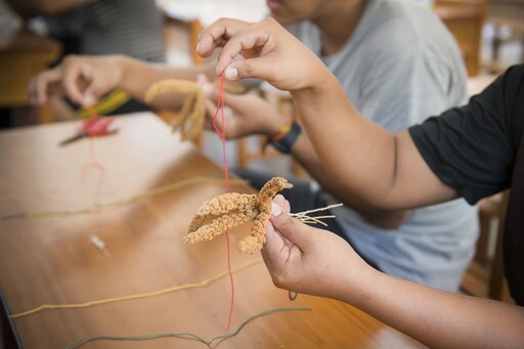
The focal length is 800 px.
1. What is the depth value of the red-handled scissors at x=92, y=129? In cm, please. Format: JSON
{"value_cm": 141.6}
2. For the red string at x=227, y=184 and the green string on table at x=181, y=334, whose distance to the camera is larger? Format: JSON
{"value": "red string"}
3. What's the distance to the woven straw figure at x=236, y=215 from the camera position? In cm, please. Format: JSON
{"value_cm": 83.3}
4. What's the 3D distance the green string on table at x=181, y=334 to the woven straw figure at x=236, y=215? In cm, please. Format: JSON
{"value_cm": 14.2}
